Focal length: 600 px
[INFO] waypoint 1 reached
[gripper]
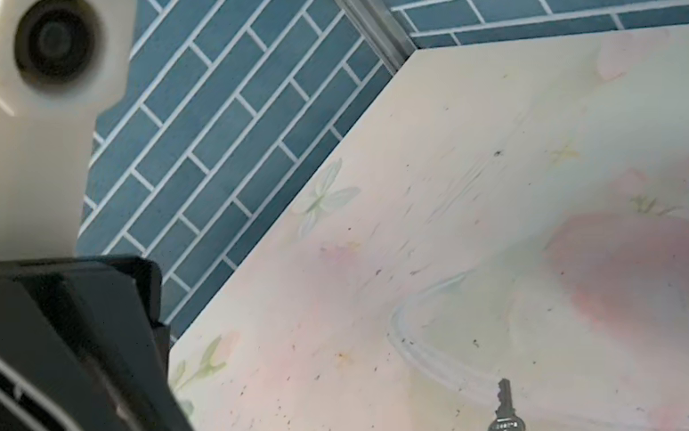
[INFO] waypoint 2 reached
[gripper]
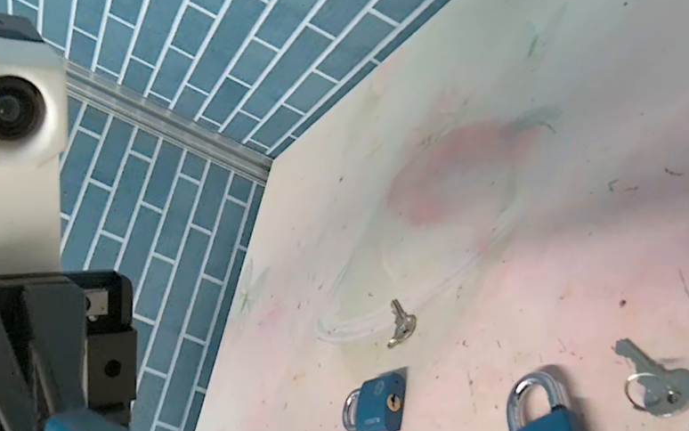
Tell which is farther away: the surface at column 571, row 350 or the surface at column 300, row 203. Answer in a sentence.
Checking the surface at column 571, row 350 against the surface at column 300, row 203, the farther from the camera turns out to be the surface at column 300, row 203.
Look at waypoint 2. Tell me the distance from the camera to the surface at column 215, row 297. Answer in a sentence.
Looking through the camera, the surface at column 215, row 297 is about 89.4cm away.
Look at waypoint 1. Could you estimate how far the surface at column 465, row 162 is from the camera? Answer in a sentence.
Looking through the camera, the surface at column 465, row 162 is about 57.6cm away.
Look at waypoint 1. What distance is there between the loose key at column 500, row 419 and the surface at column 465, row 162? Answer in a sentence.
The direct distance between the loose key at column 500, row 419 and the surface at column 465, row 162 works out to 25.6cm.
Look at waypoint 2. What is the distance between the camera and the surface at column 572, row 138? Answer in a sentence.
The distance between the lens and the surface at column 572, row 138 is 38.4cm.
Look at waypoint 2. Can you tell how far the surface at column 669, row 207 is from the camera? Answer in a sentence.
From the lens, the surface at column 669, row 207 is about 30.9cm away.
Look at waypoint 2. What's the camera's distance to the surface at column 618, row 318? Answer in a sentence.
The camera is separated from the surface at column 618, row 318 by 30.5cm.
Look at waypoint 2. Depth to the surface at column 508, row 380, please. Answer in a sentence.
The surface at column 508, row 380 is at a depth of 34.2cm.
